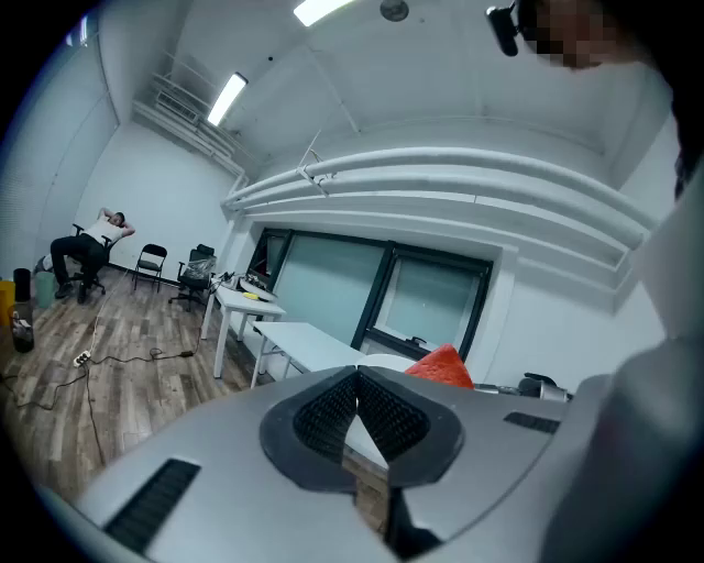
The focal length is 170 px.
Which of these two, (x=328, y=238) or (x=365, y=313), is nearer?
(x=365, y=313)

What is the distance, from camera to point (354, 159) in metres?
0.983

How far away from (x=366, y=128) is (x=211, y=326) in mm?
3431

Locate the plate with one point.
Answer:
(382,362)

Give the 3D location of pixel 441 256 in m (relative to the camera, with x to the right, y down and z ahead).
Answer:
(0.761, -0.214, 1.329)

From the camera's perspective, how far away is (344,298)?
1776mm

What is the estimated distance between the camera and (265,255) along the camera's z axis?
119.32 inches

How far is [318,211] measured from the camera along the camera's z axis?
1.856 m

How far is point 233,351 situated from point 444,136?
328.6 centimetres

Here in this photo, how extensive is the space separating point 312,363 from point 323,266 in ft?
4.482

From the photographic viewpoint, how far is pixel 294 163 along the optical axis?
7.273ft

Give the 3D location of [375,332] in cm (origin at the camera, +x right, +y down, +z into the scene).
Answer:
(19.9, 46.4, 145.4)

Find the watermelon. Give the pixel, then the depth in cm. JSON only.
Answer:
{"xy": [442, 366], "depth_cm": 13.2}

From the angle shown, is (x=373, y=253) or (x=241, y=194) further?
(x=241, y=194)

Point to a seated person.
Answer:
(94,247)

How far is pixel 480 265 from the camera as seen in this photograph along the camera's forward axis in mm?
1155

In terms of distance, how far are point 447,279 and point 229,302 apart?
1.824m

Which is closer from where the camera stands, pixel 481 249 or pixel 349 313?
pixel 481 249

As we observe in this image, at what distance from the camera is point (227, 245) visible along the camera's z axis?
2.948 metres

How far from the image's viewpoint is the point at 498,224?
931 mm
